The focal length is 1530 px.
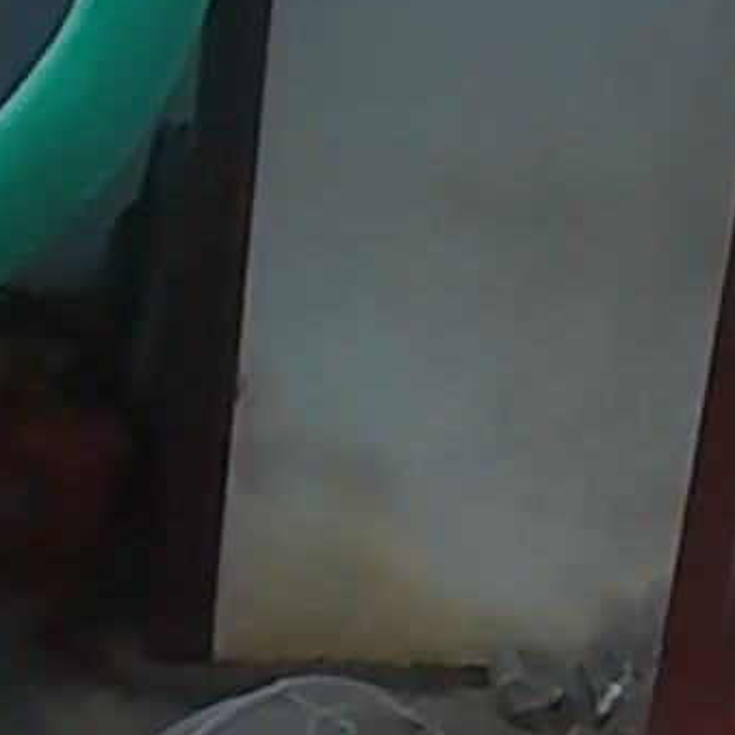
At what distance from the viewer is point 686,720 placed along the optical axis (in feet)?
5.332

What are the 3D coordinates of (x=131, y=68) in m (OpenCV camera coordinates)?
(-0.085, -0.108, 0.579)

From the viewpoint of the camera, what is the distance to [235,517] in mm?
2891

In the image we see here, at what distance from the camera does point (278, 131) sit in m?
2.563

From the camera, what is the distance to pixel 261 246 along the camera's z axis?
2.734 metres

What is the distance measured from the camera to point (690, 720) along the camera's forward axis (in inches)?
63.97

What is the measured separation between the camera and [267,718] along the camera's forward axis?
3.720 feet

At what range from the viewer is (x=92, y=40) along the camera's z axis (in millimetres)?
563

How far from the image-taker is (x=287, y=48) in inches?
107.03

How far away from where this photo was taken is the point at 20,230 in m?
0.574
